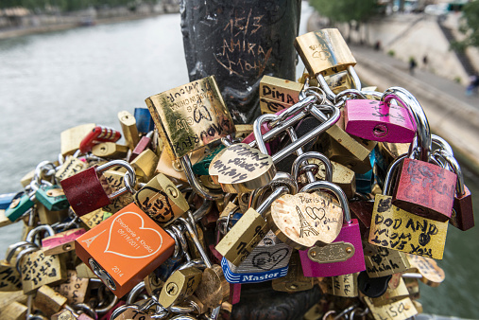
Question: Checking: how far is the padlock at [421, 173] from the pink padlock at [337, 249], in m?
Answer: Roughly 0.070 m in a straight line.

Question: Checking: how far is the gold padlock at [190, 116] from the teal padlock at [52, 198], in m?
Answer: Roughly 0.141 m in a straight line.

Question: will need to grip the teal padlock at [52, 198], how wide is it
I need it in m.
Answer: It's about 0.028 m across.

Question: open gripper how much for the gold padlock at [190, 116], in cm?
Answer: About 5.0 cm across.

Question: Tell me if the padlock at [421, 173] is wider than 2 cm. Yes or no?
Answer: yes

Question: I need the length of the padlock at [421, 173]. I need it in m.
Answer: It's about 0.081 m long.

